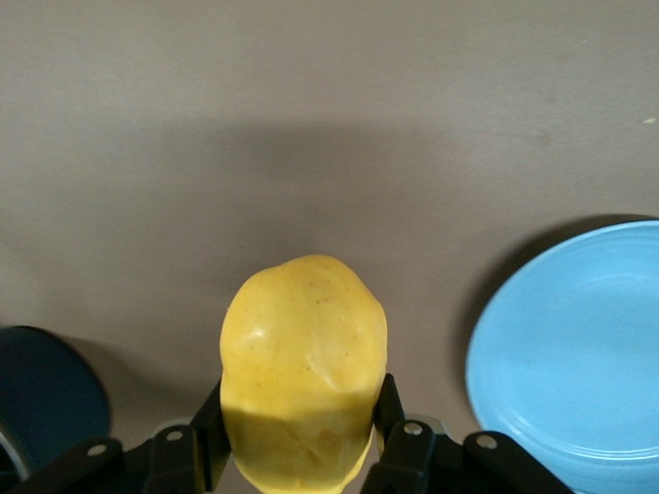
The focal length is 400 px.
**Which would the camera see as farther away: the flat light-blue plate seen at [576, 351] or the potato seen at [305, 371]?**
the flat light-blue plate

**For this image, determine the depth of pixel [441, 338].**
11.4 inches

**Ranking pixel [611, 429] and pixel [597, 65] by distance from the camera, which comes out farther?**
pixel [611, 429]

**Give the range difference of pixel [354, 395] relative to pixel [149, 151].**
-7.0 inches

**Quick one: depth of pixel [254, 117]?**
10.8 inches

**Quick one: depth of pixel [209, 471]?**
4.7 inches

